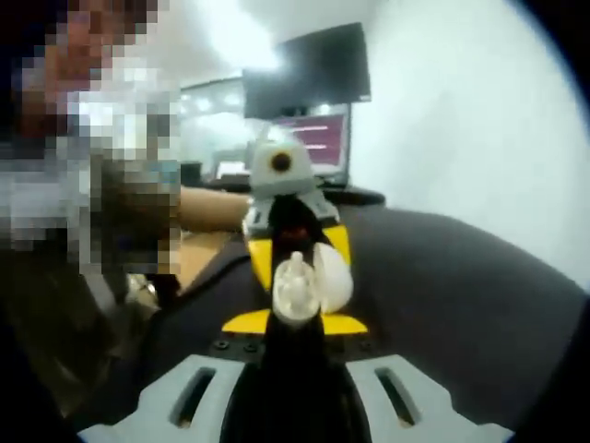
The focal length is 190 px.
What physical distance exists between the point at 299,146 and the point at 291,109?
27.40 inches

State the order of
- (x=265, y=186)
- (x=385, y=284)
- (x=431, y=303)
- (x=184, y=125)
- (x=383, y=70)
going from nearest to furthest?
1. (x=431, y=303)
2. (x=385, y=284)
3. (x=265, y=186)
4. (x=383, y=70)
5. (x=184, y=125)

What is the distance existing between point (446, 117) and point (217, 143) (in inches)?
106.29

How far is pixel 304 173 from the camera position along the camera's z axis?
0.224m

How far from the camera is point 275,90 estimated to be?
75.1cm

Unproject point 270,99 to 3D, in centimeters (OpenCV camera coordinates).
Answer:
(-11.6, -58.0, 78.1)

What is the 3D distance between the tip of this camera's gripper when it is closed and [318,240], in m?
0.070

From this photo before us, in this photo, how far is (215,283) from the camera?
176 millimetres

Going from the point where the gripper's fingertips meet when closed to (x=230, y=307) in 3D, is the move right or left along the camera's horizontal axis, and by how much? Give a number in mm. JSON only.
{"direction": "left", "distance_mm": 65}

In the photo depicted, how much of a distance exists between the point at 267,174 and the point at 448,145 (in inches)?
30.92

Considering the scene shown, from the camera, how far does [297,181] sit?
228mm

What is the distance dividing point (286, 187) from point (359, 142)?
5.933ft

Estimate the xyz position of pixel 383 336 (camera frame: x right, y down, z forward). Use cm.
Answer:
(6.4, 8.3, 11.4)

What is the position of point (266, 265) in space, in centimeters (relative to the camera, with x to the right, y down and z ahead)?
(-2.3, 3.4, 15.2)

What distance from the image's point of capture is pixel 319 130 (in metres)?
0.724

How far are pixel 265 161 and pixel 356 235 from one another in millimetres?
219

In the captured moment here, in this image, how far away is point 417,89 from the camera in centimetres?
68.2

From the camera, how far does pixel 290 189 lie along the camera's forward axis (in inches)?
9.19

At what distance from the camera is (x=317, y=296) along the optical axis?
0.366 ft

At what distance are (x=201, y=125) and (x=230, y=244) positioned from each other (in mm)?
2875

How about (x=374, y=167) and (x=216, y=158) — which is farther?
(x=216, y=158)

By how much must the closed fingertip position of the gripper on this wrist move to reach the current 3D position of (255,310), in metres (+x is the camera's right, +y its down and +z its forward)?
(-0.043, 0.016, 0.017)

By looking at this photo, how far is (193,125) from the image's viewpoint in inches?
93.68

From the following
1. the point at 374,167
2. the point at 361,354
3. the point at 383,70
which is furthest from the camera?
the point at 374,167

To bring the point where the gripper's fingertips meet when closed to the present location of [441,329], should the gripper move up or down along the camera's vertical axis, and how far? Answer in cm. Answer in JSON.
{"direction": "down", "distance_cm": 3.1}
